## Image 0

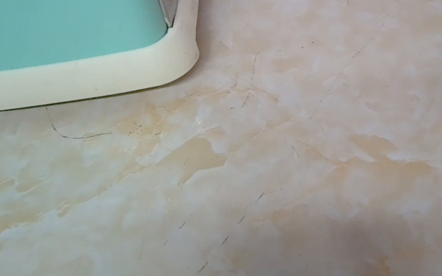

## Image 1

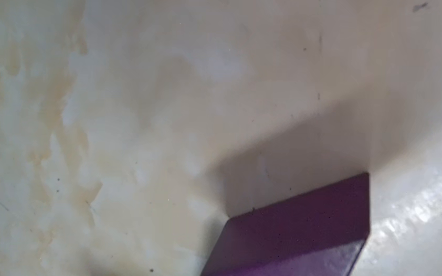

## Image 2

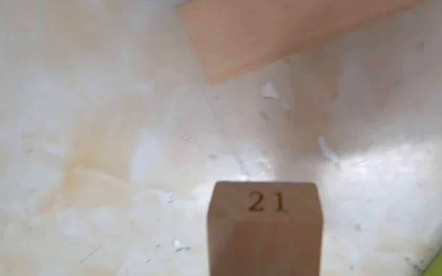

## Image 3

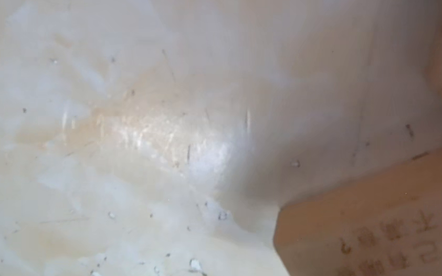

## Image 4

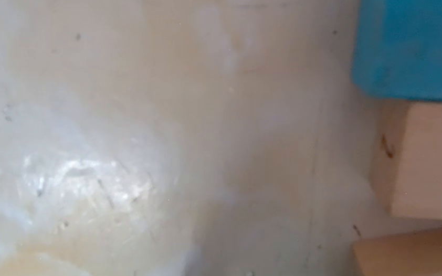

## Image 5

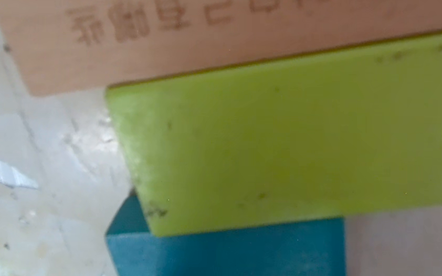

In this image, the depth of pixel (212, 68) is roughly 5.8 centimetres.
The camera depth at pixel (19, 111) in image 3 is 11.9 centimetres.
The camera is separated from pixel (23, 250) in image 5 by 10.4 centimetres.
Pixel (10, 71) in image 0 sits 25.6 centimetres from the camera.
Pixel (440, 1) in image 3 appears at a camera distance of 7.3 centimetres.
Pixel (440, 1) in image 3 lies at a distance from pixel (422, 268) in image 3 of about 5.9 centimetres.
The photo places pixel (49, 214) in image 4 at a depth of 9.8 centimetres.
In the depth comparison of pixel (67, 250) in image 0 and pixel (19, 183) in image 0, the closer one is pixel (67, 250) in image 0.
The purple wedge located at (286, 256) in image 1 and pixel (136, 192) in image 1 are 7.8 centimetres apart.
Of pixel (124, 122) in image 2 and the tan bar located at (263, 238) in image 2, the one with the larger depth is pixel (124, 122) in image 2.
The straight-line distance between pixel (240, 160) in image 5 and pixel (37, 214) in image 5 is 6.1 centimetres.
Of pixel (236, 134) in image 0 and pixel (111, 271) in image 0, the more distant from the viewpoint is pixel (236, 134) in image 0.
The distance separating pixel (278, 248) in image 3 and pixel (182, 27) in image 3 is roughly 6.0 centimetres.
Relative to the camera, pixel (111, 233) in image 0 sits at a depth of 21.6 centimetres.
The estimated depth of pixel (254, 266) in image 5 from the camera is 7.6 centimetres.
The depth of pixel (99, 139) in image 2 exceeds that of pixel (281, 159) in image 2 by 2.2 centimetres.
